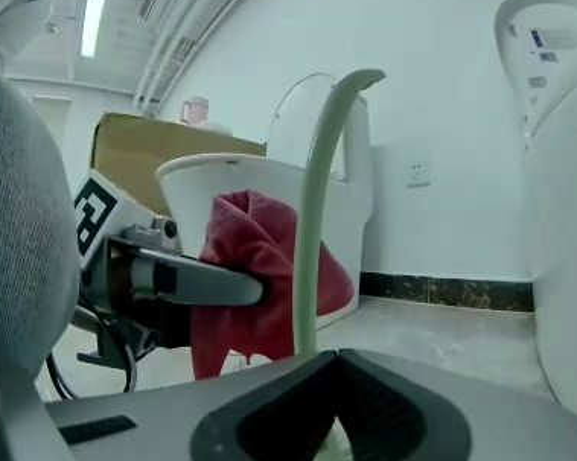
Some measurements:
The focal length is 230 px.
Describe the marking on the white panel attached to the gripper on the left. It has a black and white square pattern, like a fiducial marker.
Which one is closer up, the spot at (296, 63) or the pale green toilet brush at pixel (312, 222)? The pale green toilet brush at pixel (312, 222), it seems.
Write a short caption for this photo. Robot grippers holding a red cloth and a green handle in a bathroom
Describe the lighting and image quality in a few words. Brightly lit, slightly soft, with a cool greenish tint
